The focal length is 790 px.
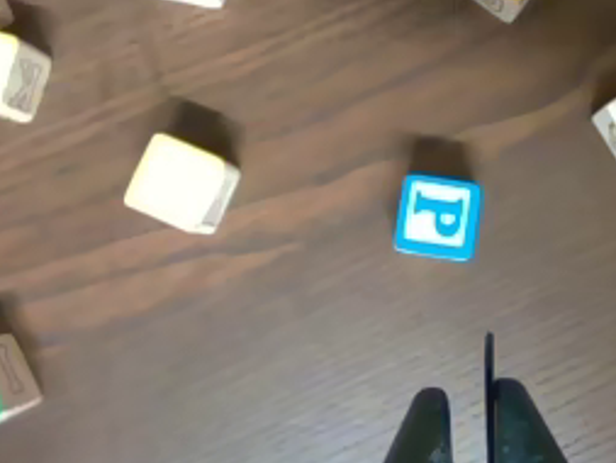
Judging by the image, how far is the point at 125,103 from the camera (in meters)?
0.355

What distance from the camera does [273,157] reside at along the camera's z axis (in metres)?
0.345

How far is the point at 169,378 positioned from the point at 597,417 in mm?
178

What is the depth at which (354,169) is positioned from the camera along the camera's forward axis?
34.0cm

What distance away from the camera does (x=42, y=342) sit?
0.354 meters

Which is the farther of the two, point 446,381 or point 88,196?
point 88,196

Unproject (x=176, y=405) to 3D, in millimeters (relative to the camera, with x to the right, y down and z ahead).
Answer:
(-51, 70, 345)

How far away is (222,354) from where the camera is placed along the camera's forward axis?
343mm

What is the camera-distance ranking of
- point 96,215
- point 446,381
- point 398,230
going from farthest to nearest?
1. point 96,215
2. point 446,381
3. point 398,230

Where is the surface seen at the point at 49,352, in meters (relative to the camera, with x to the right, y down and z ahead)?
(-0.103, 0.048, 0.353)

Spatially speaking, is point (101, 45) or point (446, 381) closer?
point (446, 381)

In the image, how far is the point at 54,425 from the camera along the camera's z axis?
1.152 ft

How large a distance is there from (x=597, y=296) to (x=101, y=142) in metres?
0.221

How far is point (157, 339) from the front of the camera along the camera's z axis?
1.139ft

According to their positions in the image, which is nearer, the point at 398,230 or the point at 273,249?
the point at 398,230

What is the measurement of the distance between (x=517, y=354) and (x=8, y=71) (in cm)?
23.3

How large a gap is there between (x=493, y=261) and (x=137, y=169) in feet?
0.485

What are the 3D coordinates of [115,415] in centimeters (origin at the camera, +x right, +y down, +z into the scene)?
(-7.6, 7.4, 34.8)

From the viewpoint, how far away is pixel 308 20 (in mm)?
346

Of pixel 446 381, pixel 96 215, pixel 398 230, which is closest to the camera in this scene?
pixel 398 230

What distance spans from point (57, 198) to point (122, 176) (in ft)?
0.094

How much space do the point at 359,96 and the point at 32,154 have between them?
5.52 inches

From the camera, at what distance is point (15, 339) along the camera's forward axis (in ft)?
1.164
